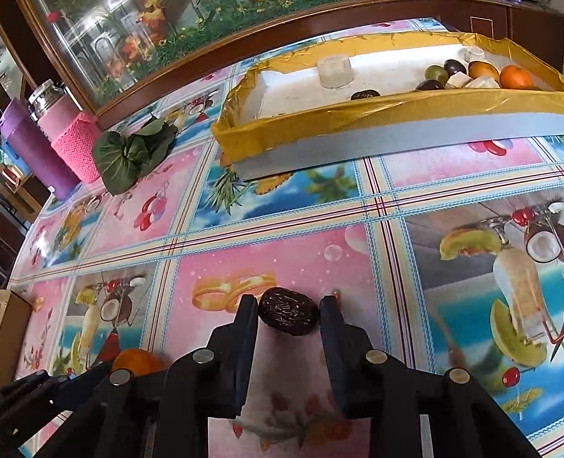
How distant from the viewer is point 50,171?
14.60 inches

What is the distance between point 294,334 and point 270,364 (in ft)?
0.063

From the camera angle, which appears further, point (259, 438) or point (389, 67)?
point (389, 67)

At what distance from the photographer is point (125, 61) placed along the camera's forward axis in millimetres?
993

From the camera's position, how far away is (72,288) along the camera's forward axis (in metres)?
0.220

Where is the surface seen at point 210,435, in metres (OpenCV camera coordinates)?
(-0.035, 0.101, 0.106)

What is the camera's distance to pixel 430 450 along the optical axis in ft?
0.238

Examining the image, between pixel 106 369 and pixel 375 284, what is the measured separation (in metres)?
0.157

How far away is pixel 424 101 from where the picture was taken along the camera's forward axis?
137 millimetres

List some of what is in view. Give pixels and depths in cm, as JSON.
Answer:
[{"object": "dark brown wrinkled dried date", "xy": [289, 317], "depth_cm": 12.4}]

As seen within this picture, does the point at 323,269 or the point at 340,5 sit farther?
the point at 340,5

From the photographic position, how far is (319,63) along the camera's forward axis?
259mm

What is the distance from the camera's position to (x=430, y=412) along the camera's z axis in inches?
2.44

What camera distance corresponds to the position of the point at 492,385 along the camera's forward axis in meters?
0.078

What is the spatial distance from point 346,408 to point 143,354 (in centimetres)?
11.4

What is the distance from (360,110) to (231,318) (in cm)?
13.9

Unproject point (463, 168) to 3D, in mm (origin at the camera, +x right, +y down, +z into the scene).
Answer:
(117, -39, 150)

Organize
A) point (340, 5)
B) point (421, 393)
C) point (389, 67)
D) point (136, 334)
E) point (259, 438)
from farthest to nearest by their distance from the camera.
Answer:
point (340, 5)
point (389, 67)
point (136, 334)
point (259, 438)
point (421, 393)
